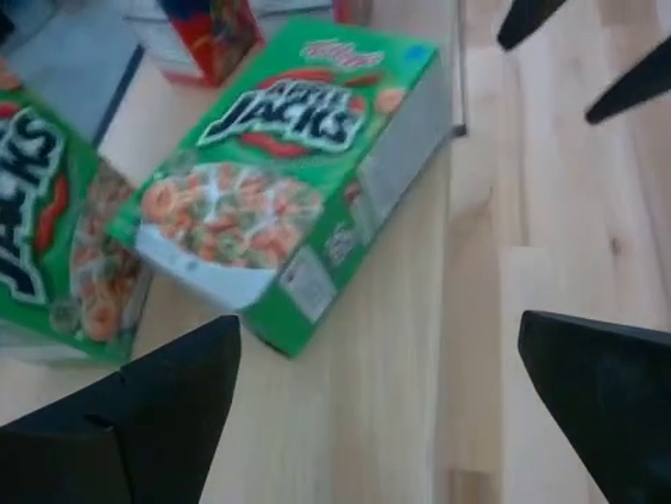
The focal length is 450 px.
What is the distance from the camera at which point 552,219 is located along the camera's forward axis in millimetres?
324

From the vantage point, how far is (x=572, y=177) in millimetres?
336

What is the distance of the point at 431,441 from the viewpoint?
14.0 centimetres

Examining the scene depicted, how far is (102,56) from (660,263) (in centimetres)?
280.2

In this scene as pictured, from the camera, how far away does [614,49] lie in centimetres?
38.3

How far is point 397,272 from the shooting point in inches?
6.77

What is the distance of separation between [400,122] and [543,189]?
0.22 meters

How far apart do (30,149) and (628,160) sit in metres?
0.36

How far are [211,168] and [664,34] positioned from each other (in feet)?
1.36

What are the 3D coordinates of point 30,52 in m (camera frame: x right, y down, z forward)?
(-1.844, -1.202, 2.719)

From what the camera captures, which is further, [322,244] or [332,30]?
[332,30]

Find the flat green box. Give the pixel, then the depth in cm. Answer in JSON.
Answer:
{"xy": [278, 210], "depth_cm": 14.7}

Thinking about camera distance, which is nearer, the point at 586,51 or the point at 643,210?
the point at 643,210

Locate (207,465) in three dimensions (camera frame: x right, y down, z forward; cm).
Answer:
(-2.5, 4.1, 8.6)

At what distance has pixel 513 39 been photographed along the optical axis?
0.19 meters

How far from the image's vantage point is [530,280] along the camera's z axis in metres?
0.31

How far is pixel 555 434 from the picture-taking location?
258 millimetres

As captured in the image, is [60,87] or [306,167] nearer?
[306,167]
